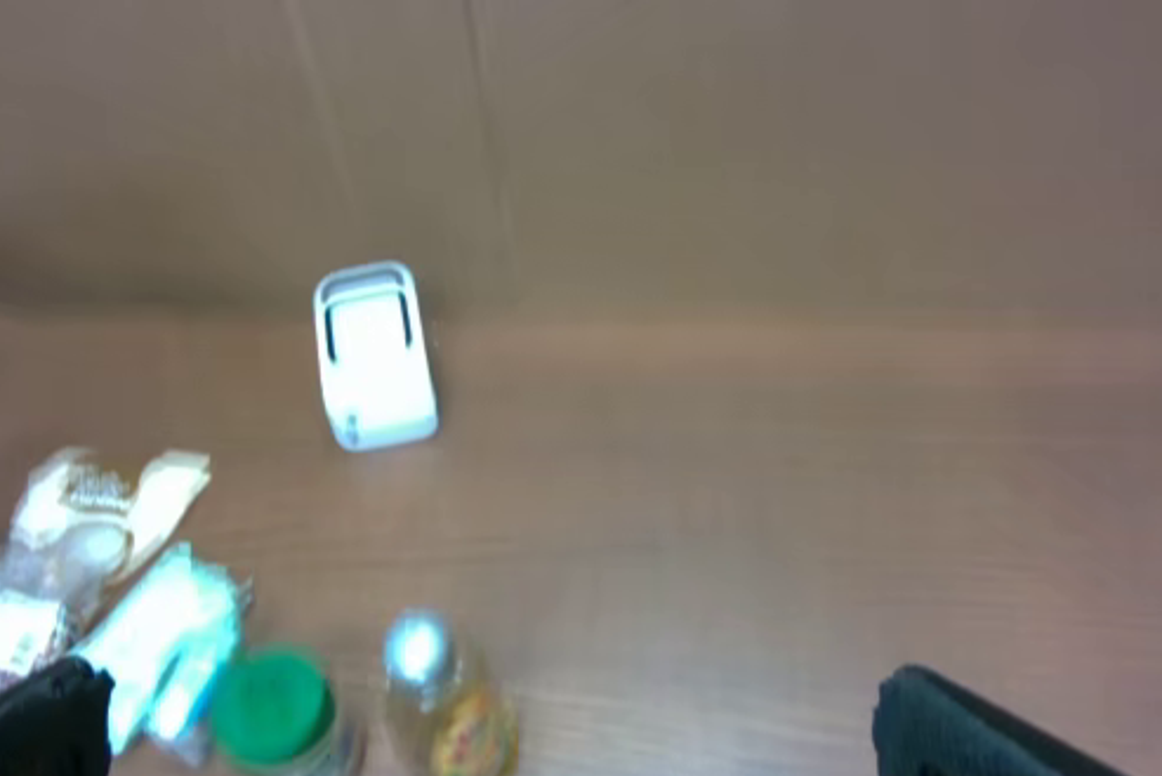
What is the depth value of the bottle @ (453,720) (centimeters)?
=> Around 37.3 centimetres.
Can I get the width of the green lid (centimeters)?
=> About 6.5 centimetres, judging by the image.
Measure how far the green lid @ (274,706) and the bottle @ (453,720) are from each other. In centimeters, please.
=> Roughly 11.4 centimetres.
